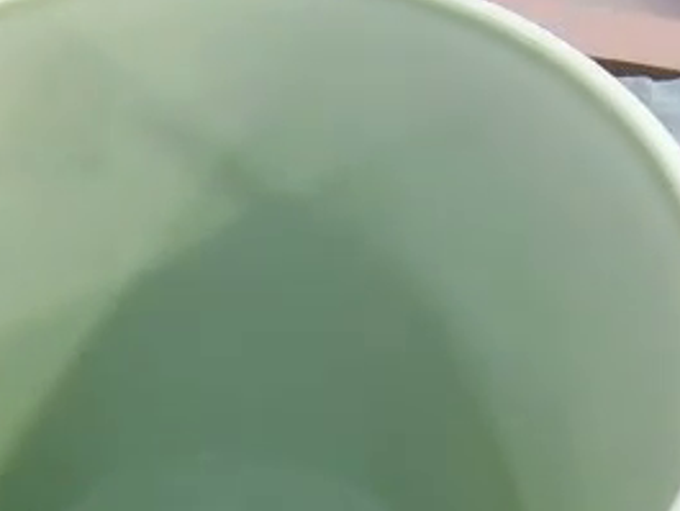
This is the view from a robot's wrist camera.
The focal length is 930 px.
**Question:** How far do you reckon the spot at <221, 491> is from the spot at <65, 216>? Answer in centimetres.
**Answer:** 5.5 cm

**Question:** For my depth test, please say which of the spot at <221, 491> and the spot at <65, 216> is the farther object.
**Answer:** the spot at <221, 491>

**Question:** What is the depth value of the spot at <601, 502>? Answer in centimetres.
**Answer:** 9.3 cm

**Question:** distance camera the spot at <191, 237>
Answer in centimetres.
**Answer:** 12.7 cm

